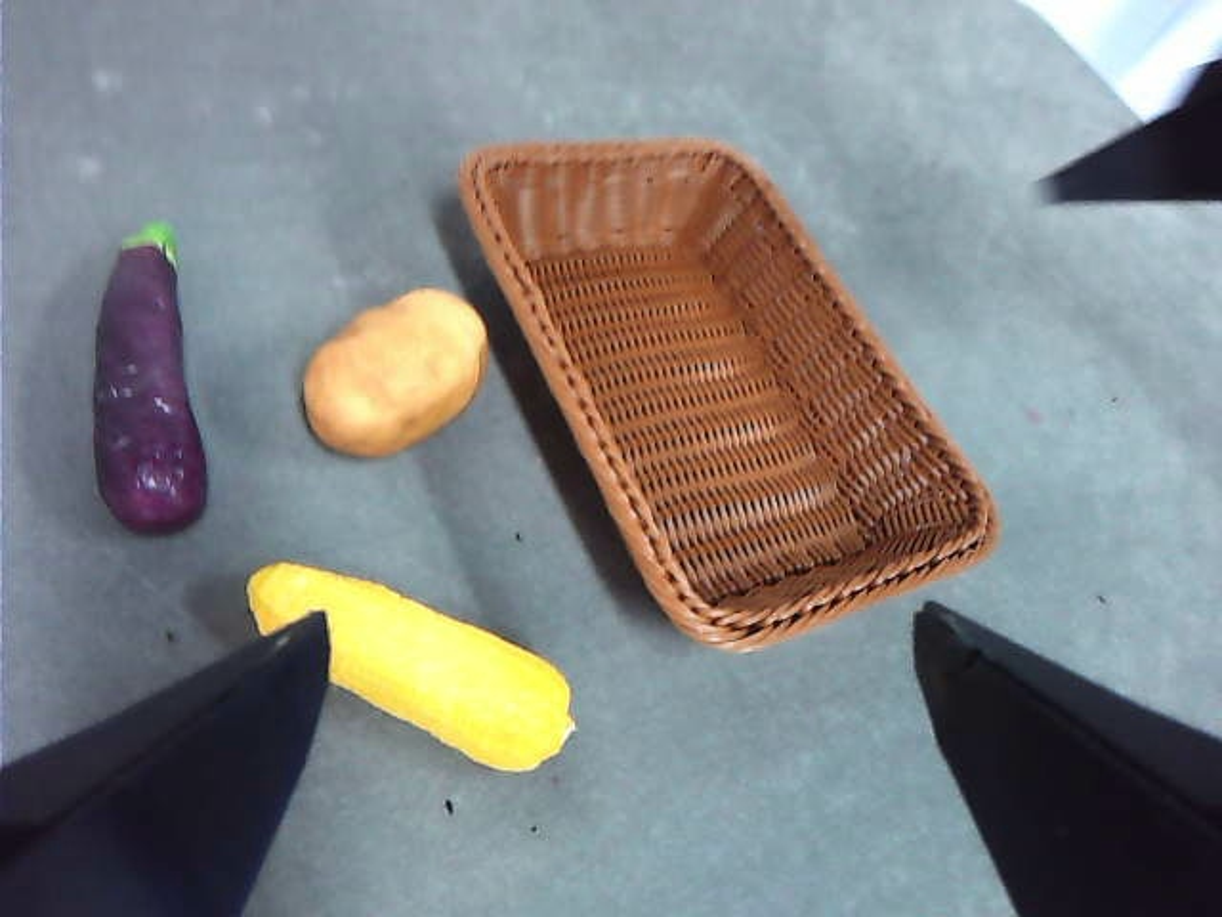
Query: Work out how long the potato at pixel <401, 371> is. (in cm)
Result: About 9.1 cm, I think.
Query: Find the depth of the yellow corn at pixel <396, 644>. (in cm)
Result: Maybe 32.5 cm.
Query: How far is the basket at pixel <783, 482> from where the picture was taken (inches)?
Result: That's 18.6 in.
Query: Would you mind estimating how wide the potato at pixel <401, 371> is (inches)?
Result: The potato at pixel <401, 371>: about 2.4 in.
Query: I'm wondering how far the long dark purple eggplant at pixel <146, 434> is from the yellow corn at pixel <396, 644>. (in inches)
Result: It's about 5.1 in.
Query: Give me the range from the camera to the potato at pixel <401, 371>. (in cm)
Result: About 37.6 cm from the camera.
